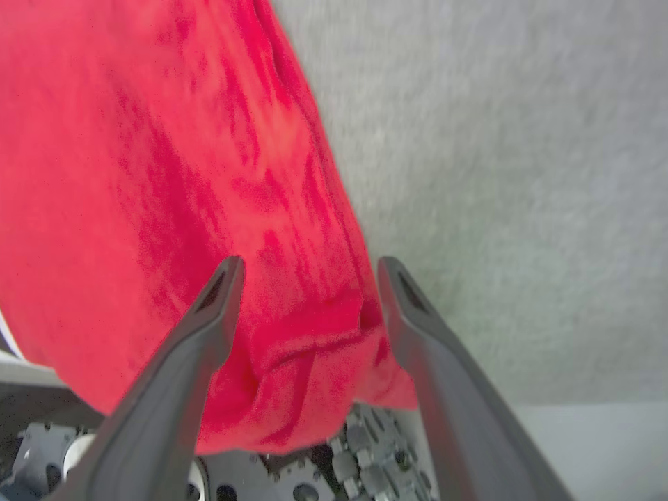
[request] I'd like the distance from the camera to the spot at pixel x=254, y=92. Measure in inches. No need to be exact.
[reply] Around 4 in
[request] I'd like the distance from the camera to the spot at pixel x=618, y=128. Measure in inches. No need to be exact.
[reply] Around 4 in
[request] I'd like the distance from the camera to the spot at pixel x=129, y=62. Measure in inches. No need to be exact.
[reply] Around 4 in
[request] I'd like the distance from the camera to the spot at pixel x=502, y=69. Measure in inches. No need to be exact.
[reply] Around 4 in
